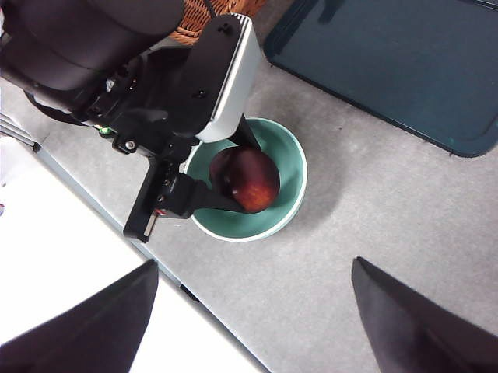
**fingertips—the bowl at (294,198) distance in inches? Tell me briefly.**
The bowl at (294,198) sits 8.0 inches from the gripper's fingertips.

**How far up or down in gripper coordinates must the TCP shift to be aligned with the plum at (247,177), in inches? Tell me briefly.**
It's 1.0 inches down.

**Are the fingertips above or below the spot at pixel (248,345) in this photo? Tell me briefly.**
In the photo, the fingertips are above the spot at pixel (248,345).

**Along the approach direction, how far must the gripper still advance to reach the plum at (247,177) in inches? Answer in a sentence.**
The approach depth from the fingertips to the plum at (247,177) is about 6.4 inches.

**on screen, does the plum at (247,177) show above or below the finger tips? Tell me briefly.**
In the image, the plum at (247,177) is above the finger tips.

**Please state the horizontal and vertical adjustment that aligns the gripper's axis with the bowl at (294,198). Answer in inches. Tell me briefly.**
Move 1.4 inches to the right and 2.2 inches down.

